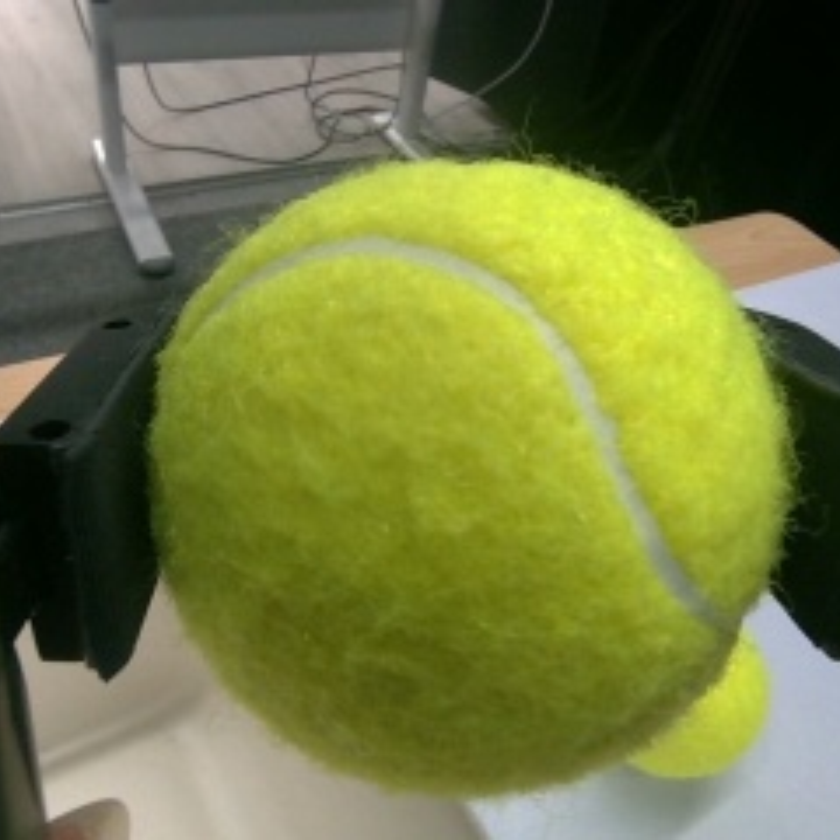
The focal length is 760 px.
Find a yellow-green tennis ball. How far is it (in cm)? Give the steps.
Location: (708, 740)
Endpoints: (668, 776), (764, 674)
Span in pixels = √((764 − 668)² + (776 − 674)²) = 140 px
Physical span ≈ 4.9 cm
Distance from the camera = focal length × physical span ÷ span in pixels = 760 × 4.9 ÷ 140 = 26.6 cm
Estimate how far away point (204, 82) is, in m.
2.27
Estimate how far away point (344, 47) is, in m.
1.87
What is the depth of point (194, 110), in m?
2.13
